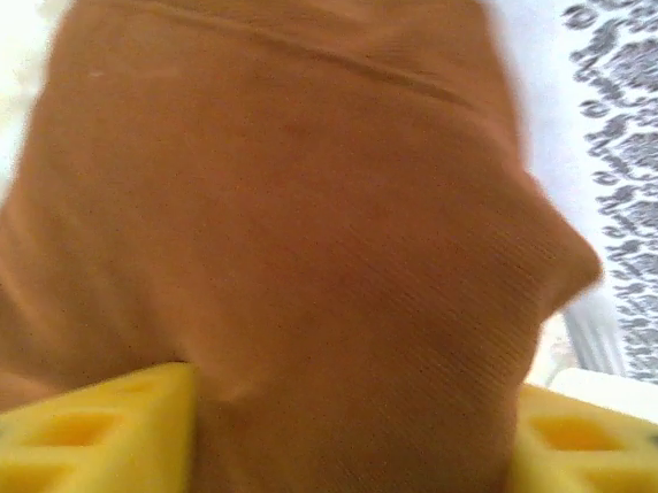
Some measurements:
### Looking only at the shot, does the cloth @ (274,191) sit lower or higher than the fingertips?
The cloth @ (274,191) is higher in the shot.

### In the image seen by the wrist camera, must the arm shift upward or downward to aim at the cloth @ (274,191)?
From the wrist cam's viewpoint, getting the tool on the cloth @ (274,191) means going up.

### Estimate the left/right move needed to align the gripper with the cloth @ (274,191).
The lateral move that lines the hand up with the cloth @ (274,191) is 0.9 cm to the left.

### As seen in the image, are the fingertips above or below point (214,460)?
In the image, the fingertips are above point (214,460).

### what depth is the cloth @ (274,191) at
The depth of the cloth @ (274,191) is 8.0 cm.

